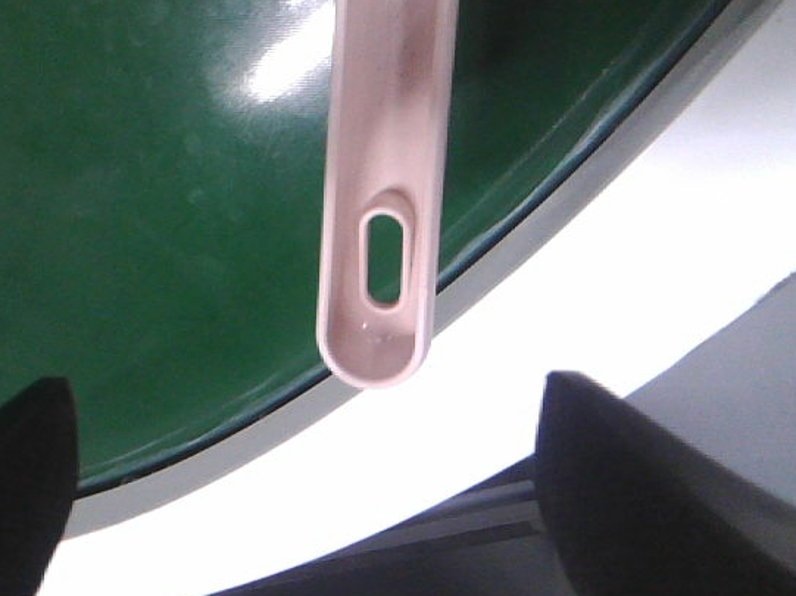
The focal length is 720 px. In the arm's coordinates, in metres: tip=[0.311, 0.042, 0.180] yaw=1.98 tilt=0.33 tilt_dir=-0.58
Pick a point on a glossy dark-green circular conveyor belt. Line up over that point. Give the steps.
Glossy dark-green circular conveyor belt: at (94, 97)
Where the gripper would land: (394, 190)
Offset right in the image ≈ -0.133 m
Offset up in the image ≈ -0.018 m (measured parallel to the ground, though from here the point appears above the landing spot)
Image right, in the arm's axes = (cos(yaw), sin(yaw)) = (cos(1.98), sin(1.98)) = (-0.398, 0.917)
Image up, in the arm's axes = (-sin(yaw), cos(yaw)) = (-0.917, -0.398)
Move = offset right × image right + offset up × image up = -0.133 × (-0.398, 0.917) + (-0.018) × (-0.917, -0.398) = (0.069, -0.115) m
Target = tip + move = (0.311, 0.042) + (0.069, -0.115) = (0.380, -0.073) m
Length of the move = √(0.069² + (-0.115)²) = 0.134 m
Lined up before moving (within 0.02 m)? 0.134 ≥ 0.02, so no
